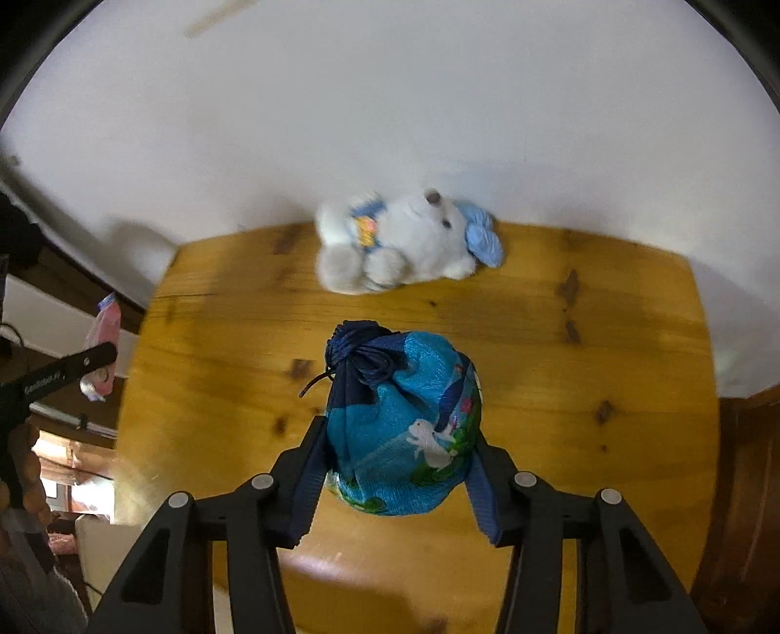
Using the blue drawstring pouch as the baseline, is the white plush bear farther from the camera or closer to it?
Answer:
farther
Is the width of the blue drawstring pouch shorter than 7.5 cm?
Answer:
yes
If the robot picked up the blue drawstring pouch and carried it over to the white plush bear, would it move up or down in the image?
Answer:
up
